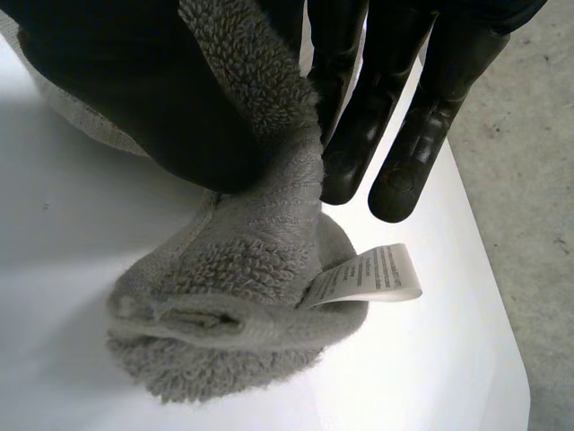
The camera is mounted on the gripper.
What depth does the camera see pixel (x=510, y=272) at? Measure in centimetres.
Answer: 59.9 centimetres.
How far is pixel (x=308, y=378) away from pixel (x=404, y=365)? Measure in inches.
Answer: 4.5 inches.
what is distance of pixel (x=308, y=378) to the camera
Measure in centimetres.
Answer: 19.5 centimetres.
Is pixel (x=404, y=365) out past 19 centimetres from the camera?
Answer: Yes.
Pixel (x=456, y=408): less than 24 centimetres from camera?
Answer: No.
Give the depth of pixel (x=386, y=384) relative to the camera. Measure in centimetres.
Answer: 24.8 centimetres.
